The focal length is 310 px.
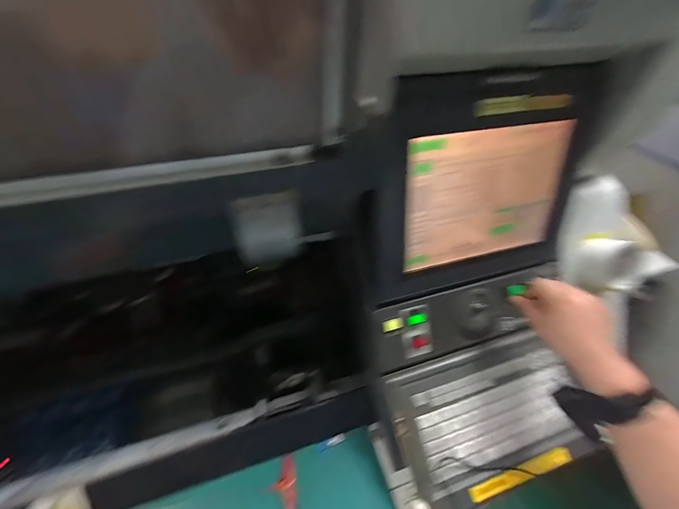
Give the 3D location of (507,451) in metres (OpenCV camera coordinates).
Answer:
(0.260, 0.304, 0.486)

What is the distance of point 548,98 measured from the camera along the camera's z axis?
40.9 centimetres

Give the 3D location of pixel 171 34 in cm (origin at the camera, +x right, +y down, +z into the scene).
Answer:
(-25.6, -33.4, 47.8)

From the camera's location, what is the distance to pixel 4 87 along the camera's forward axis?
1.362ft

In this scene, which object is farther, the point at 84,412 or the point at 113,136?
the point at 84,412

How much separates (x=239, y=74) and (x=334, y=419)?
0.59 m

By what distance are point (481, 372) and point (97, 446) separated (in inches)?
27.60

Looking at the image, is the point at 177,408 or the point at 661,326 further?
the point at 661,326

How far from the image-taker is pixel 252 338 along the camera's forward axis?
29.02 inches

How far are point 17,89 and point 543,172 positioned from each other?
763mm

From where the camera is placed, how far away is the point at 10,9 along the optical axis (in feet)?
1.34

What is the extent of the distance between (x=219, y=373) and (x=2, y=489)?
35.6 cm

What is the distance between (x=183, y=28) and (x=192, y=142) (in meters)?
0.16

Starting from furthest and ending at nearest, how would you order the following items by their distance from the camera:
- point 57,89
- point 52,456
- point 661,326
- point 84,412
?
1. point 661,326
2. point 84,412
3. point 52,456
4. point 57,89

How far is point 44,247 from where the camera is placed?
43.8cm

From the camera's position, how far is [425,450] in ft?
1.55

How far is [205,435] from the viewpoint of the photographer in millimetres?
575

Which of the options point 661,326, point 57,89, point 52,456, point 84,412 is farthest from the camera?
point 661,326

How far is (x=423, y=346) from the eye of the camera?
1.639ft

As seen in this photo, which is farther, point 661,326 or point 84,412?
point 661,326

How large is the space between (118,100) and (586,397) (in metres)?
0.79

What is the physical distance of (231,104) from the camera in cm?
51.6

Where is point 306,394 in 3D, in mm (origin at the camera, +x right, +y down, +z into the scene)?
(-63, 265, 594)
